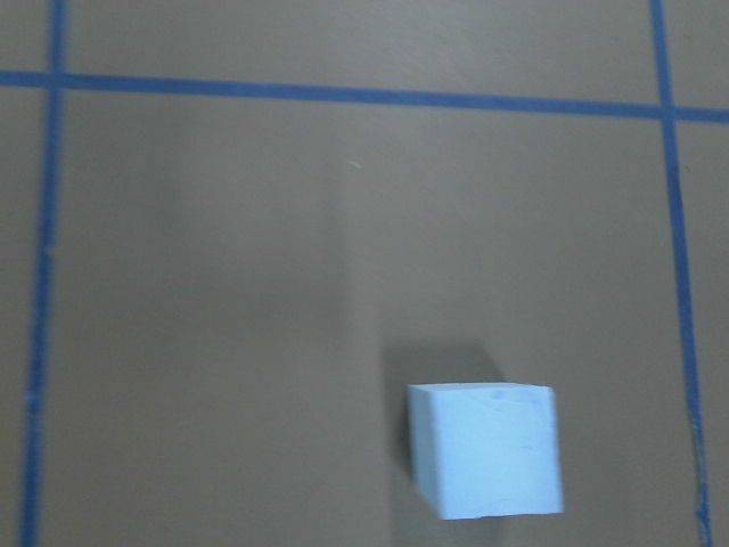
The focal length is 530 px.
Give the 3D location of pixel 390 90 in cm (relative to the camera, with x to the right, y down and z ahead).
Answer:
(1.6, -11.9, 33.9)

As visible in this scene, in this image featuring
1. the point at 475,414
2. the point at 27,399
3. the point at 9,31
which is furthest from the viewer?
the point at 9,31

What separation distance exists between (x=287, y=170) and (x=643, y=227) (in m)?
0.232

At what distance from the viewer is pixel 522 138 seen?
34.4 centimetres

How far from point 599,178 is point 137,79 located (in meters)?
0.300

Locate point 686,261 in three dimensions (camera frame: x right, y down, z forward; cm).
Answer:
(21.0, -0.9, 34.5)

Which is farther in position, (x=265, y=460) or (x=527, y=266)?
(x=527, y=266)

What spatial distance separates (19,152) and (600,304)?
1.201 feet

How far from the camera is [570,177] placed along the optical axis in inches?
13.55

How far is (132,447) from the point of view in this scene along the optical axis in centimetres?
29.7

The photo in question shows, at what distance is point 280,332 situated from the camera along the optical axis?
1.028ft

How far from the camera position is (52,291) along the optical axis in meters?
0.304

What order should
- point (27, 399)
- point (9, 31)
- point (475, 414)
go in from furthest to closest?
1. point (9, 31)
2. point (27, 399)
3. point (475, 414)

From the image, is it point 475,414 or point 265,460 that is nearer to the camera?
point 475,414

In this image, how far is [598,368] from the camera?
32.9 centimetres

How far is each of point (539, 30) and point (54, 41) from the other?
12.21 inches

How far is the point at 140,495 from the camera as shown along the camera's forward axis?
295 mm

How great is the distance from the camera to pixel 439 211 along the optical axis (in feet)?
1.091

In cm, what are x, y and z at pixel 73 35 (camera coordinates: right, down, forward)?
(-17.9, -14.7, 32.3)

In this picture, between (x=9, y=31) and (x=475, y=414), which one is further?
(x=9, y=31)

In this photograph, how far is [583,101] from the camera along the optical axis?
0.352 metres

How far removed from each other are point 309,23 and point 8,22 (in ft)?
0.601

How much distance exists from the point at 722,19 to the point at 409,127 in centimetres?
24.2
